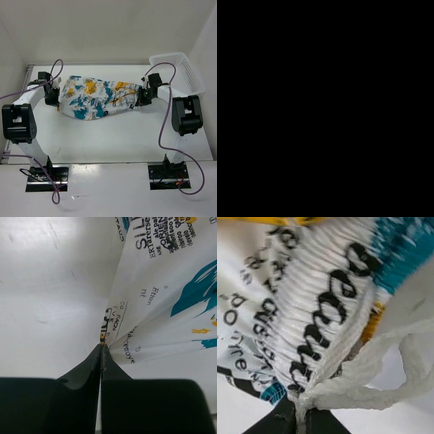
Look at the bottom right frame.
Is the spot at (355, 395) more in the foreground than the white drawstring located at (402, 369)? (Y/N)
Y
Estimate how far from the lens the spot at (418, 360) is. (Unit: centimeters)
Maybe 17.0 centimeters.
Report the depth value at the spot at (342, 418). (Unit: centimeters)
Approximately 21.6 centimeters.
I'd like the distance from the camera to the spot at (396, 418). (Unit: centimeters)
20.0 centimeters.
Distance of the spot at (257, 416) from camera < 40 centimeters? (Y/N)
Y
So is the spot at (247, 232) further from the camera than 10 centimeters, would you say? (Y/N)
Y
